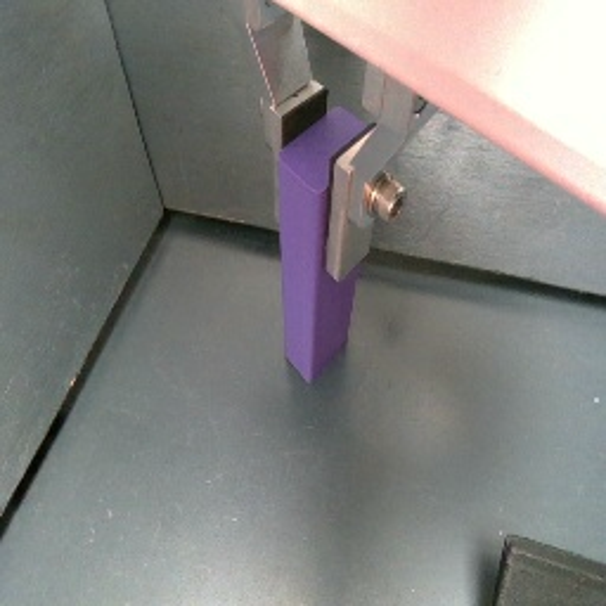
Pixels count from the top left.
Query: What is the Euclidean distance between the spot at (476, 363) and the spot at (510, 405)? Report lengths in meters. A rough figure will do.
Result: 0.02m
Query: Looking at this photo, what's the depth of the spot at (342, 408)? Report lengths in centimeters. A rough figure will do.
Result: 19cm
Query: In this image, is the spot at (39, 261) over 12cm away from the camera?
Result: Yes
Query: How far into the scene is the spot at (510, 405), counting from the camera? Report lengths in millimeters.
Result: 187mm
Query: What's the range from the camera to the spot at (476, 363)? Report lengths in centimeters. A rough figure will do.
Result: 20cm
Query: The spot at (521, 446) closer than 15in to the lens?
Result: Yes
